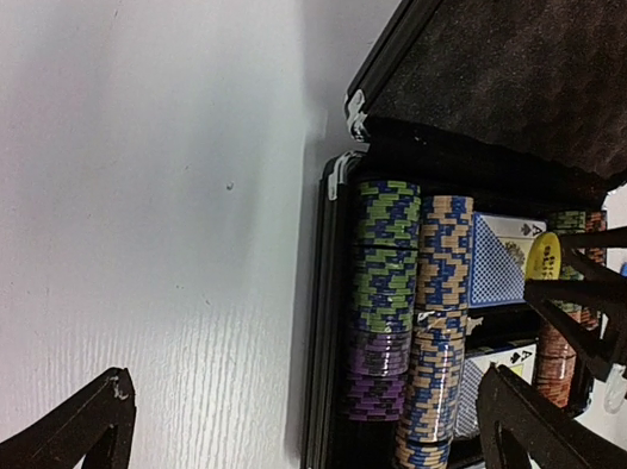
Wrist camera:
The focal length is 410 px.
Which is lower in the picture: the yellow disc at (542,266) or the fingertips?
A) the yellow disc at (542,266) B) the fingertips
B)
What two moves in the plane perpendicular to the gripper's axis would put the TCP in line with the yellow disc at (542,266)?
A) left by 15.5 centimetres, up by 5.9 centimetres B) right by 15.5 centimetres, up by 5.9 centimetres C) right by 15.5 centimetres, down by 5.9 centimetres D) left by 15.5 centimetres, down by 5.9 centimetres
C)
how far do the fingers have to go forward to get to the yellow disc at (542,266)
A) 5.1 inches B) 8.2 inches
A)
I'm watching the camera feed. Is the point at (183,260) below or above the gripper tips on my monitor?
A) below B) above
B)
